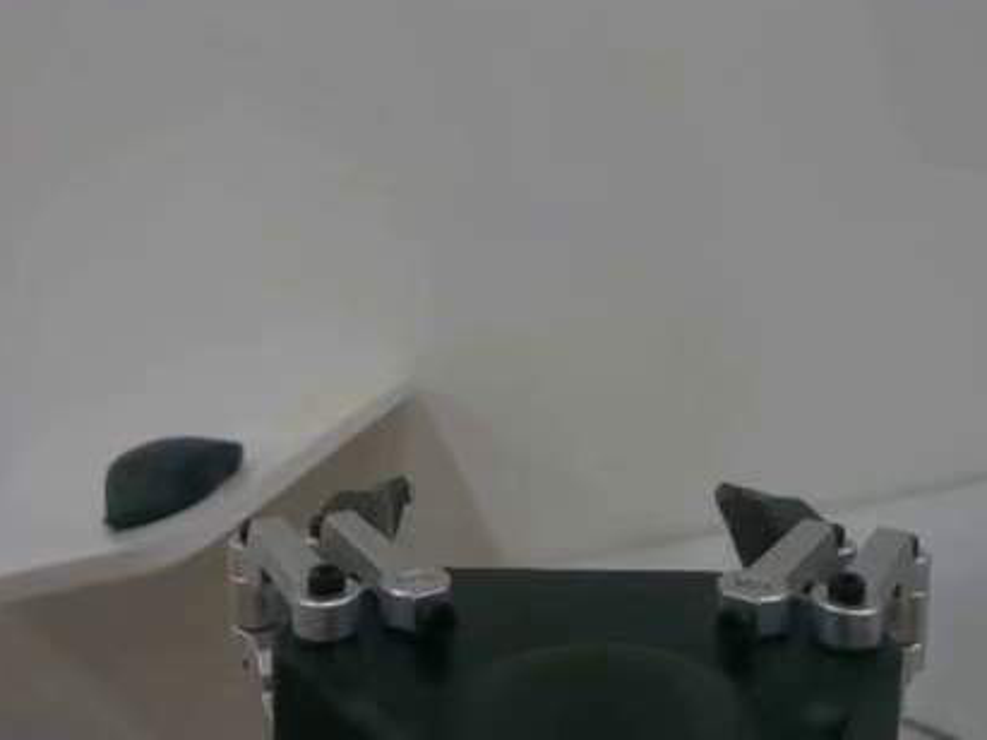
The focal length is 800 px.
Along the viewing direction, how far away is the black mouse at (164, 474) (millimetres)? 466 millimetres
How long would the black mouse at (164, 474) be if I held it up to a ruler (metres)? 0.085 metres
